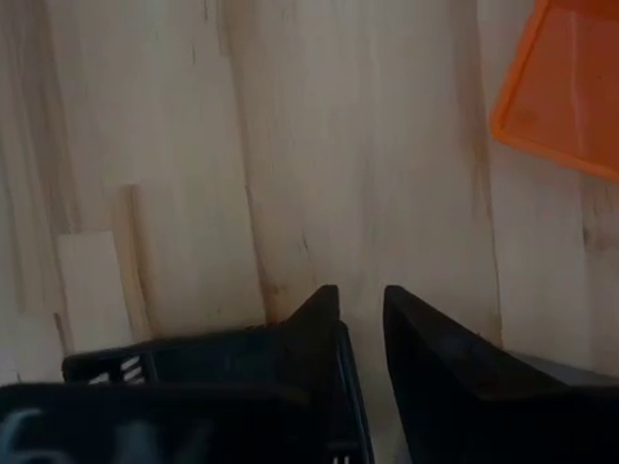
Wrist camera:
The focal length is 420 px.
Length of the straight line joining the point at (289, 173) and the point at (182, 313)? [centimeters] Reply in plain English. Taking depth into account, the point at (289, 173) and the point at (182, 313) are 11.4cm apart.
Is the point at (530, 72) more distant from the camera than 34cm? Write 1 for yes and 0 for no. 0
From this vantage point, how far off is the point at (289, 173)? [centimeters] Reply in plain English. The depth of the point at (289, 173) is 24.8cm.
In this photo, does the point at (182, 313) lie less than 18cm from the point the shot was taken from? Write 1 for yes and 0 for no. 0
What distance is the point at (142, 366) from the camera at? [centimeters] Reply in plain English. The camera is separated from the point at (142, 366) by 26.8cm.
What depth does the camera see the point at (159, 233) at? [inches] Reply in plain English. Along the camera's viewing axis, the point at (159, 233) is 10.5in out.
